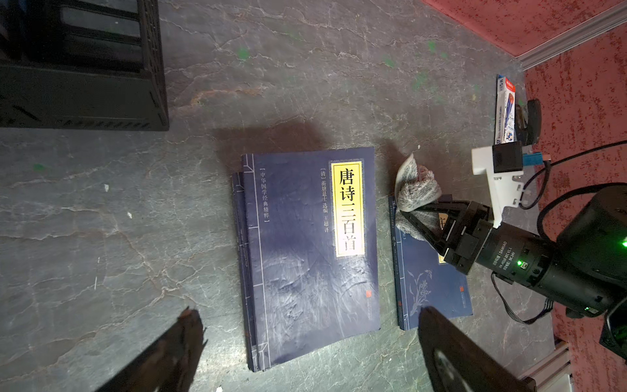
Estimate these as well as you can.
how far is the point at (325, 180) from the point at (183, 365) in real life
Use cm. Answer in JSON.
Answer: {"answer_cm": 17.1}
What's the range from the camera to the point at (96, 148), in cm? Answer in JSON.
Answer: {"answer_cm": 19.7}
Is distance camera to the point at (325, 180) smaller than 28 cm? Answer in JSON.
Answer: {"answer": true}
